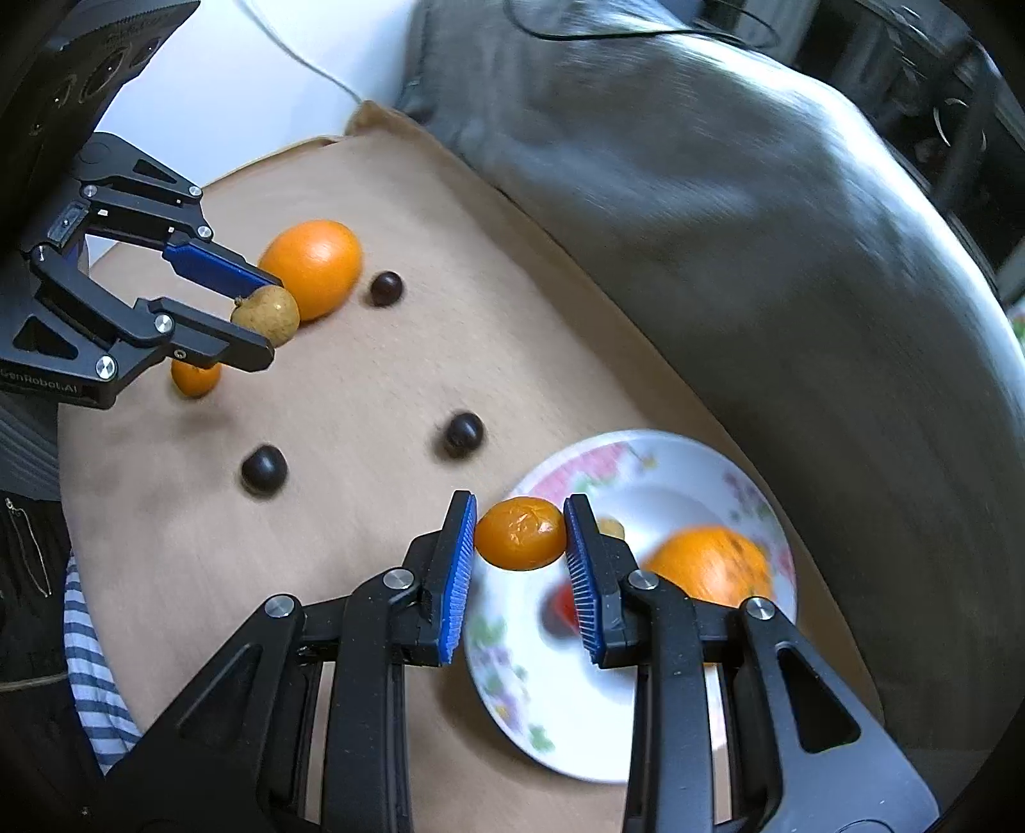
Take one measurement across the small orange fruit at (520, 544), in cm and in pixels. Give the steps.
True size ≈ 2.3 cm
Endpoints: (520, 496), (520, 571)
Size in pixels = 571 - 496 = 75 px
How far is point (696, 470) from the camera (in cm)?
19.4
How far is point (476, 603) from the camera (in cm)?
15.0
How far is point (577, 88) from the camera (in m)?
0.175
